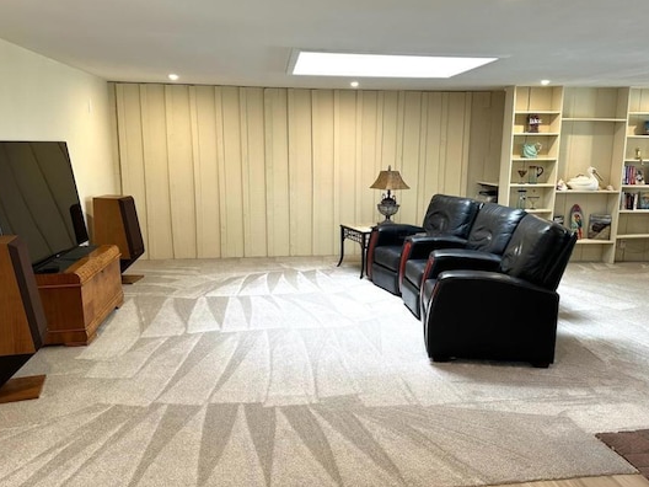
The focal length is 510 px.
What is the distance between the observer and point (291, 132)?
6.77 meters

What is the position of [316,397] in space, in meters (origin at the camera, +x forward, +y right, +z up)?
(3.03, -0.05, -0.92)

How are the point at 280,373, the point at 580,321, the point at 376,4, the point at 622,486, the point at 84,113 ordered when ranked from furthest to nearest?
the point at 84,113 → the point at 580,321 → the point at 280,373 → the point at 376,4 → the point at 622,486

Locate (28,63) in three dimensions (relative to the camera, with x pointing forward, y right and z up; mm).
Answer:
(4164, -2370, 1446)

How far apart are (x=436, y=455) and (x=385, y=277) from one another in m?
2.90

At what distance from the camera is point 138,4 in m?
2.79

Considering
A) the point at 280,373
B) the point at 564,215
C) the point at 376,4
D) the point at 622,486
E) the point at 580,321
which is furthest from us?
the point at 564,215

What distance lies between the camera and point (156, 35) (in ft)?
11.7

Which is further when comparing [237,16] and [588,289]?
[588,289]

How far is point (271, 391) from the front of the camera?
311cm

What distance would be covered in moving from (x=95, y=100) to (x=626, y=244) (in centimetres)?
701

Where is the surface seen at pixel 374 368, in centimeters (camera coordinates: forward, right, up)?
(343, 34, -85)

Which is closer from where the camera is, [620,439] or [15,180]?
[620,439]

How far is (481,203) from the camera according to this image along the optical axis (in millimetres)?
4981

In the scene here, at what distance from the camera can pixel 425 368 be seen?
3438 mm

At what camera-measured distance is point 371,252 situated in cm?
561

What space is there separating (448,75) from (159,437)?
452 cm

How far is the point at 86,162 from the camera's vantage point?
17.8ft

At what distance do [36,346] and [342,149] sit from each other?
4.73 metres

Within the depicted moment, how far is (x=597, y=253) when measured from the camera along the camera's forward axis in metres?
6.83

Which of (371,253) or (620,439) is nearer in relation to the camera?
(620,439)

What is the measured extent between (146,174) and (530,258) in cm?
496

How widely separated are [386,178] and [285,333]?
2567mm
